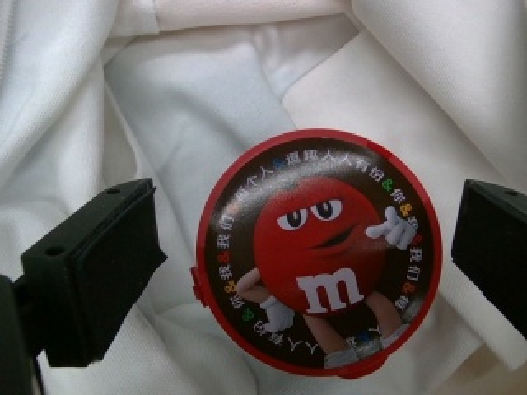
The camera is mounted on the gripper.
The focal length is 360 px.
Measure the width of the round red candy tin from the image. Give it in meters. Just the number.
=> 0.058
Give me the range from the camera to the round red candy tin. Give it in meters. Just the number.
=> 0.088
